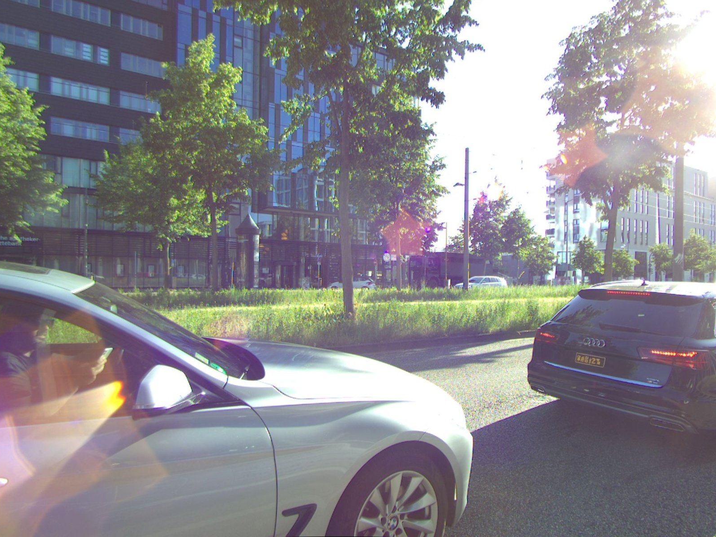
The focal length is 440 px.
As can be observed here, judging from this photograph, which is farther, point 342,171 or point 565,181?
point 565,181

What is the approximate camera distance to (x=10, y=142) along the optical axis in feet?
72.9

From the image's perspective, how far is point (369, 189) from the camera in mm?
21379

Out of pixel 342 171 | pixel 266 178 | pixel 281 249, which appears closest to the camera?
pixel 342 171

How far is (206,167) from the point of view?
59.0 feet

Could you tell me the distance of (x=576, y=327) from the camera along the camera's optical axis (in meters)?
4.53

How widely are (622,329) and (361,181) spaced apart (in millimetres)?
18091

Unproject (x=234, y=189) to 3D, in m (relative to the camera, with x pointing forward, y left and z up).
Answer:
(21.51, 6.12, 3.76)

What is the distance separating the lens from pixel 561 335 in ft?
16.0

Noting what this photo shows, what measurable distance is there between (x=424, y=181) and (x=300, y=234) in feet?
90.0

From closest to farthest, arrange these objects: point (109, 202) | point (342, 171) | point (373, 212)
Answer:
point (342, 171) → point (373, 212) → point (109, 202)

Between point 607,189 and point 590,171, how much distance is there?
6.70 ft

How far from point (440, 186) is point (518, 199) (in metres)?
7.58

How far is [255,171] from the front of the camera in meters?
19.0

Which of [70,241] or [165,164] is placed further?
[70,241]

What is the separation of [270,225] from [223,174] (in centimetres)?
3981

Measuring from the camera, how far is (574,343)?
4485mm

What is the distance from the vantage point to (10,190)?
22827mm

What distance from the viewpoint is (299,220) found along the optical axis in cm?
4891

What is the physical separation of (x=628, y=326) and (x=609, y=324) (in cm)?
19

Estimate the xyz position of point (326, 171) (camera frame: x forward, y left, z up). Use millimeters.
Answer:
(8786, 626, 1856)

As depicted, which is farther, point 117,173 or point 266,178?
point 117,173

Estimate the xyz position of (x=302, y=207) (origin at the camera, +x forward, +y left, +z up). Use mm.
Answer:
(46437, 5931, 6167)
